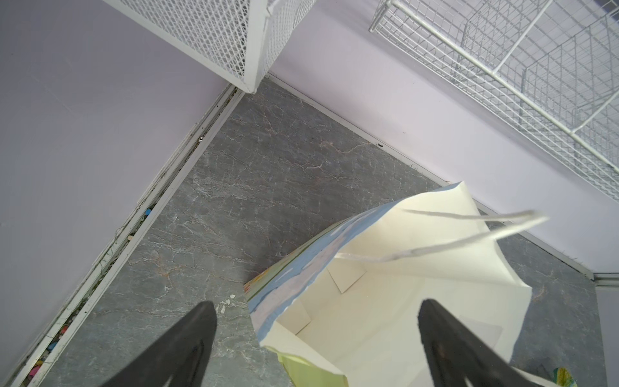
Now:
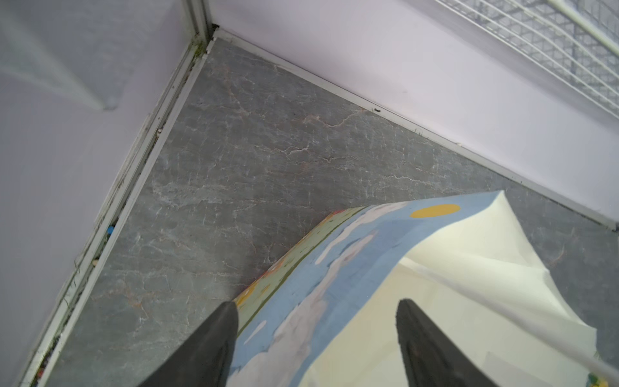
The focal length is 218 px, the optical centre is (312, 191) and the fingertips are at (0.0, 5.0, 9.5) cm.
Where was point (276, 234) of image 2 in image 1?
[288, 233]
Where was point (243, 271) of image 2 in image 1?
[258, 260]
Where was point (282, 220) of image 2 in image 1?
[294, 222]
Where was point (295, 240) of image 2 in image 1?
[304, 240]
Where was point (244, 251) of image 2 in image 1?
[260, 243]
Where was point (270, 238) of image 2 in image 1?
[283, 235]
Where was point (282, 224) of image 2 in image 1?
[294, 225]
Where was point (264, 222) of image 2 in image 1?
[280, 221]
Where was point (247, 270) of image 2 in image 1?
[260, 260]
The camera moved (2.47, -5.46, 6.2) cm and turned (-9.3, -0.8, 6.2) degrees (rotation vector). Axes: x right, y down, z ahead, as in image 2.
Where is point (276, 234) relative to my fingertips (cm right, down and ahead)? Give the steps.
In image 1: (288, 233)
Lens distortion: small
With the camera's turn undone = (288, 233) rotated by (9.3, 0.8, -6.2) degrees = (294, 199)
Disparity in y = 199 - 234 = -35 px
Pixels from centre = 199 - 191 = 8 px
Depth = (focal length * move down - pixels from centre * move ahead) / disparity = (218 * (-5.46) - 8 * 6.2) / (-35) = (-1190.28 - 49.6) / (-35) = -1239.88 / (-35) = 35.4 cm
Right of the camera: about -5.8 cm
Down from the camera: about 6.6 cm
Offset = (right, down, depth) - fingertips = (-5.8, 6.6, 35.4) - (0.0, 5.0, 9.5) = (-5.8, 1.6, 25.9) cm
If I closed now, would that point be between the fingertips? no
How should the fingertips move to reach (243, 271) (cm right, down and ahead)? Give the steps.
In image 1: (258, 260)
Lens distortion: small
With the camera's turn undone = (258, 260) rotated by (9.3, 0.8, -6.2) degrees = (269, 228)
Disparity in y = 228 - 271 = -43 px
Pixels from centre = 228 - 191 = 37 px
Depth = (focal length * move down - pixels from centre * move ahead) / disparity = (218 * (-5.46) - 37 * 6.2) / (-43) = (-1190.28 - 229.4) / (-43) = -1419.68 / (-43) = 33.0 cm
Right of the camera: about -10.4 cm
Down from the camera: about 11.4 cm
Offset = (right, down, depth) - fingertips = (-10.4, 11.4, 33.0) - (0.0, 5.0, 9.5) = (-10.4, 6.4, 23.5) cm
If I closed now, would that point be between the fingertips? no
